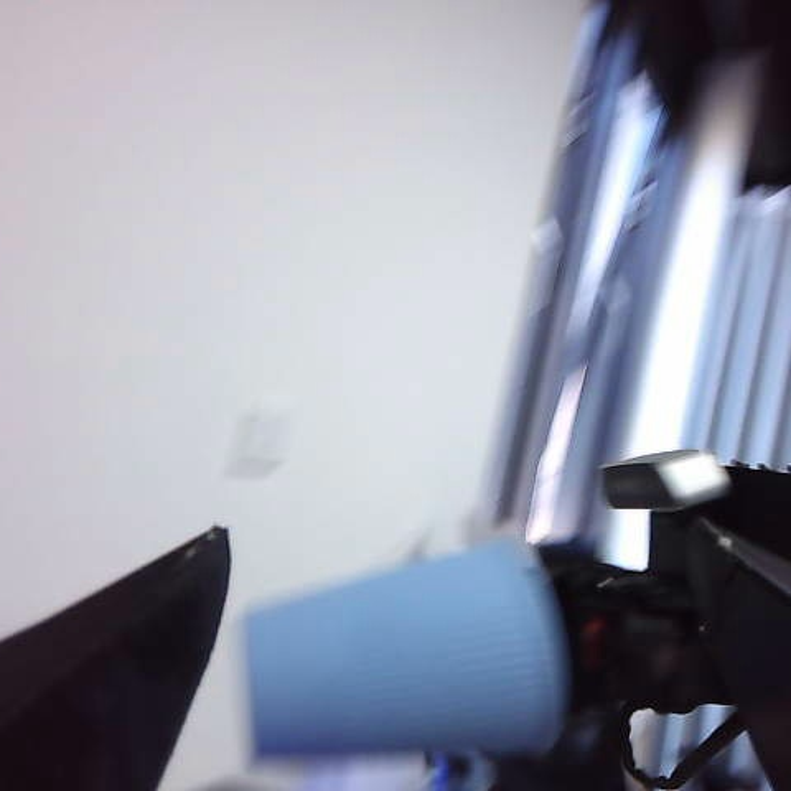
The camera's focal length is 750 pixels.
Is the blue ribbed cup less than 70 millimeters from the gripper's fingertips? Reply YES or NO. NO
